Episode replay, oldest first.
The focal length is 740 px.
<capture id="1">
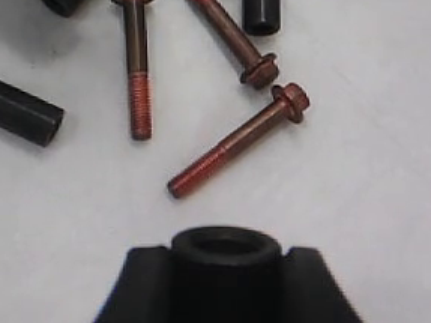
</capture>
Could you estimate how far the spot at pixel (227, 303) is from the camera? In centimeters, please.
10.6cm
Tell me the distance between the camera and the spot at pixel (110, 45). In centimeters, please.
33.2cm
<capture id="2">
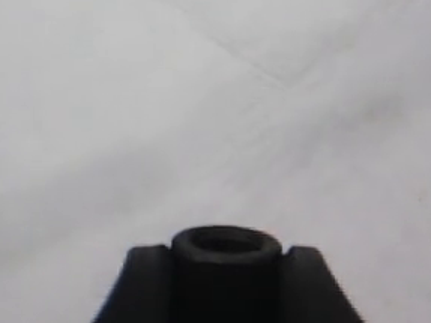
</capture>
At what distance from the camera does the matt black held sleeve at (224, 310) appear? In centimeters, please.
10.7cm
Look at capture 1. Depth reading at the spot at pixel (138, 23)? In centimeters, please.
32.5cm
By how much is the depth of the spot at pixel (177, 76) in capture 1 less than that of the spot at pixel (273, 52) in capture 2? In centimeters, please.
12.2cm
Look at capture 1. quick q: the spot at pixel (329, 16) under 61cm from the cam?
Yes
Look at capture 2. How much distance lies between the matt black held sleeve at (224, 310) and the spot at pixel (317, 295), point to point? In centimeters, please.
1.5cm
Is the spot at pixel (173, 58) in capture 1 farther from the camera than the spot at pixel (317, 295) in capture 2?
Yes
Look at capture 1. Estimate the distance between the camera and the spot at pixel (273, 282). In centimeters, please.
10.6cm
